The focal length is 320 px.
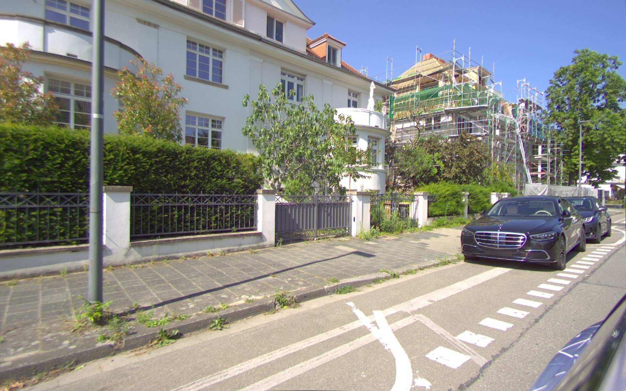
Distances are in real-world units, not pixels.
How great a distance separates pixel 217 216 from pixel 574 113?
44084 mm

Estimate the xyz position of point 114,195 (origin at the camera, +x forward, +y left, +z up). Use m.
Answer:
(5.79, 3.47, -0.05)

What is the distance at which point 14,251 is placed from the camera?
16.2ft

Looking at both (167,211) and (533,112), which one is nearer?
(167,211)

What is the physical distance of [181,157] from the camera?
6812 mm

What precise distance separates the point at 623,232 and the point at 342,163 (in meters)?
11.4

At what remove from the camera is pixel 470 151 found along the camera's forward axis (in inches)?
780

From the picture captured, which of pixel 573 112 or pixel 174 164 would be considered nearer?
pixel 174 164

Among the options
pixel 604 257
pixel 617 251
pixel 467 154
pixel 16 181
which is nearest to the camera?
pixel 16 181

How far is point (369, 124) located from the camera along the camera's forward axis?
59.6 ft

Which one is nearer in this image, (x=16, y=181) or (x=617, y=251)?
(x=16, y=181)

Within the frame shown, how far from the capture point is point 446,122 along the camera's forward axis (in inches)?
1078

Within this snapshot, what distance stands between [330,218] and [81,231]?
6007 millimetres

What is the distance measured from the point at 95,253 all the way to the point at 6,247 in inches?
47.2

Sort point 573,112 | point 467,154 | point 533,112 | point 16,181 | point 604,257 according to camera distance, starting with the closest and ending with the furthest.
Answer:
1. point 16,181
2. point 604,257
3. point 467,154
4. point 533,112
5. point 573,112

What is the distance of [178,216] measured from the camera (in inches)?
269

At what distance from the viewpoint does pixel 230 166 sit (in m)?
7.53

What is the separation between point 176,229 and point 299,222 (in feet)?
10.6

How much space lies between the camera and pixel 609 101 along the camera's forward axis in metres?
34.8

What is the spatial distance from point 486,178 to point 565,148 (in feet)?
85.6

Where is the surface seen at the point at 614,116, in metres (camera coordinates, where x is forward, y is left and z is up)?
(32.64, -30.81, 7.35)

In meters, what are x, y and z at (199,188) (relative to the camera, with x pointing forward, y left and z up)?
(7.11, 2.40, 0.06)

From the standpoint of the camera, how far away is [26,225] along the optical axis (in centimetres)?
518
